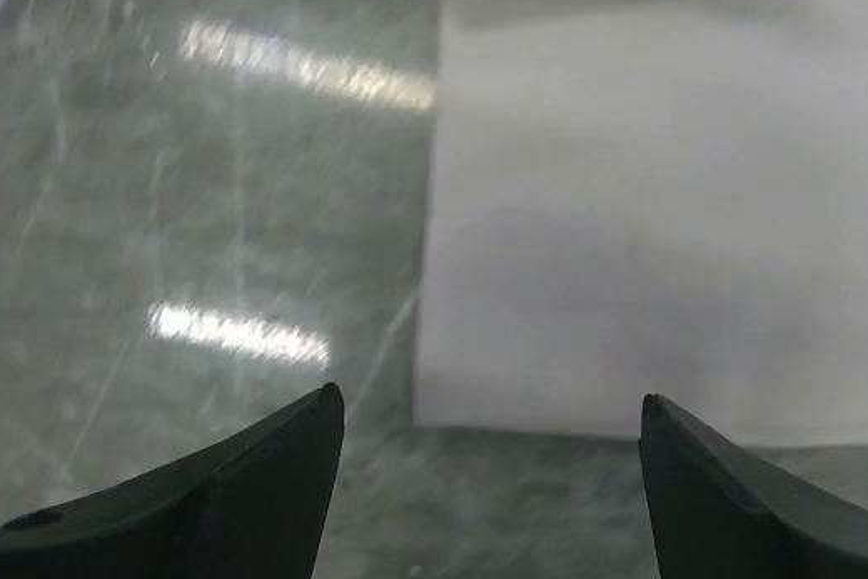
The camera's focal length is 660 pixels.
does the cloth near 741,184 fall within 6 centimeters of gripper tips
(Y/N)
N

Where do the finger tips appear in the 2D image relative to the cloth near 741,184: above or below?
below

